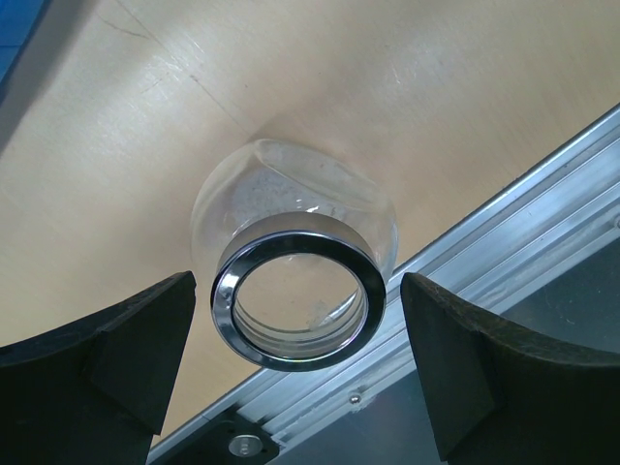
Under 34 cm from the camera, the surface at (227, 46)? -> Yep.
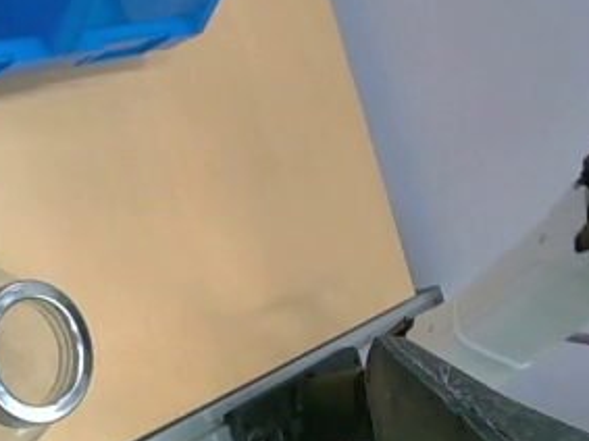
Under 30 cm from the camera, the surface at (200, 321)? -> Nope.
